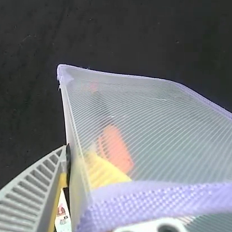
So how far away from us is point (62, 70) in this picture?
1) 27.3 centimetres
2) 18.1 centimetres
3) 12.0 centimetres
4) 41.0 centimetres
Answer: 1
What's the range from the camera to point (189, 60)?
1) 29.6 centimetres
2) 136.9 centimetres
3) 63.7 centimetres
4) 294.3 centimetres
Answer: 1
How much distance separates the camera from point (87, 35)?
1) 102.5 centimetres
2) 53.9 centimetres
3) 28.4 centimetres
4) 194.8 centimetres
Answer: 3
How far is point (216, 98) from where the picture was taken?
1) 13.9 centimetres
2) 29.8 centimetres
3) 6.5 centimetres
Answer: 2
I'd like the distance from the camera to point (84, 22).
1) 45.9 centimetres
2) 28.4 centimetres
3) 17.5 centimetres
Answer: 2
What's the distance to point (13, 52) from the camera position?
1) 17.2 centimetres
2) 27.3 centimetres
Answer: 2
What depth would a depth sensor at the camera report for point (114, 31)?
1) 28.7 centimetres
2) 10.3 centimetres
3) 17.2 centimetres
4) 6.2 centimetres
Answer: 1
